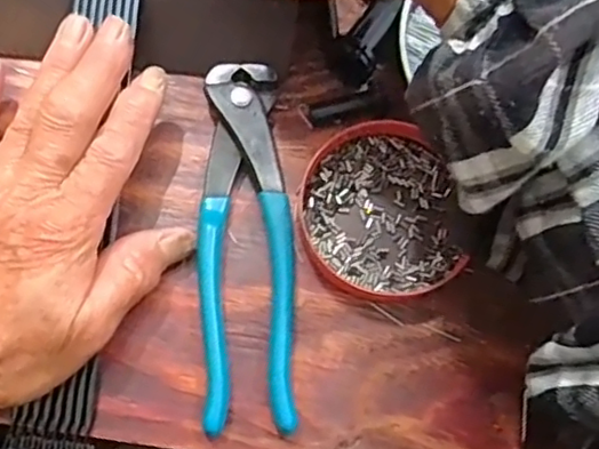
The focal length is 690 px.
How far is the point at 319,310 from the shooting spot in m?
0.30

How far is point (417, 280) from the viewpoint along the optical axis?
307 millimetres

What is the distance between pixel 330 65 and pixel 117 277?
0.15 meters

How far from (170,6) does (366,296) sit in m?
0.17

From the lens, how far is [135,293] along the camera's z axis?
0.28m

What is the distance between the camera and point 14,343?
25.1 cm

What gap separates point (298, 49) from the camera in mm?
345

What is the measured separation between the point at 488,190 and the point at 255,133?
124mm

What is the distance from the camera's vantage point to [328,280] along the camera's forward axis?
0.31 m

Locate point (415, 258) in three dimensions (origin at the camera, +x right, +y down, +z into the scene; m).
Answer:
(0.052, 0.016, 0.312)

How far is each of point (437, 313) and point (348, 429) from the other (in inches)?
2.57

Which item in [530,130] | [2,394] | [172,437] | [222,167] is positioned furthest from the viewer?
[222,167]

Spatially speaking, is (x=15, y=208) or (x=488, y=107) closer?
(x=488, y=107)

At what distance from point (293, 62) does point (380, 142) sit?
6.0 centimetres

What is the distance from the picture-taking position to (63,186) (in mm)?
271

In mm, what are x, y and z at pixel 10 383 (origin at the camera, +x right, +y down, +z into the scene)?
(-110, 61, 256)

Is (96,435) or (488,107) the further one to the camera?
(96,435)

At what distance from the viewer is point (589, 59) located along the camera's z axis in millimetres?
206

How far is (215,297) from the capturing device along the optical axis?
29.1 centimetres

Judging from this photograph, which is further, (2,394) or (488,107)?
(2,394)

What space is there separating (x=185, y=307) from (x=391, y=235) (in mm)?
98

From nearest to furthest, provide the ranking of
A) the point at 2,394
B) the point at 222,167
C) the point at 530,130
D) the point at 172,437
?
the point at 530,130
the point at 2,394
the point at 172,437
the point at 222,167

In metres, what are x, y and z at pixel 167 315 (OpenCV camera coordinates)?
(-0.058, 0.040, 0.298)
